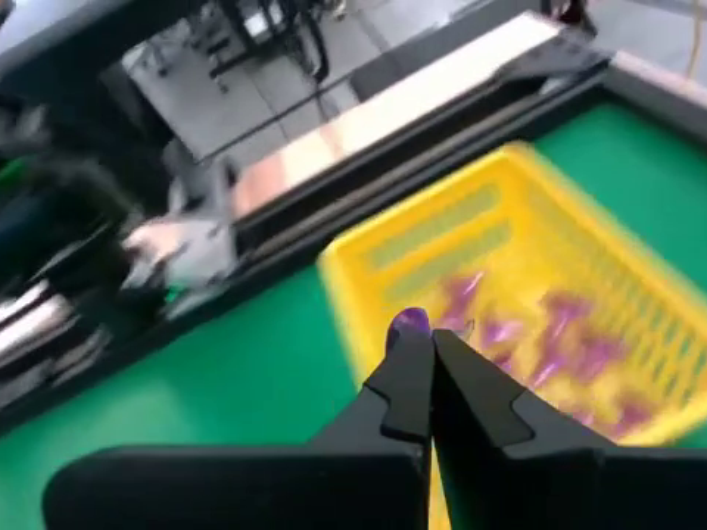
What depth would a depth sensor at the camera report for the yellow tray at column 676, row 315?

About 15.3 cm.

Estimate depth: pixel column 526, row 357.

About 21.7 cm.

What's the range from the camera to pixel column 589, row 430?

About 6.0 cm.

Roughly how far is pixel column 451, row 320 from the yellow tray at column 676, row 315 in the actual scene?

About 11.1 cm.

